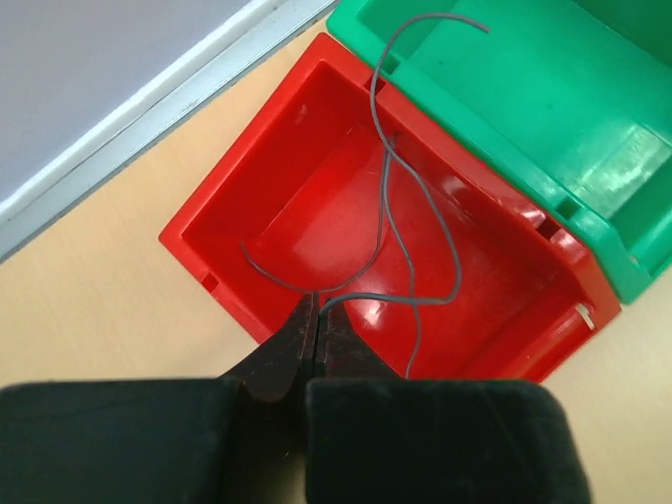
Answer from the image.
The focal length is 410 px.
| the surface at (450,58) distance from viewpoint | 9.1 inches |
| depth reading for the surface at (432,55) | 9.2 inches |
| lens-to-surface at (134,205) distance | 11.2 inches |
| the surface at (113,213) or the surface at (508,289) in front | the surface at (508,289) |
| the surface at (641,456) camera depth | 8.4 inches |
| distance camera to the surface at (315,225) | 9.9 inches |
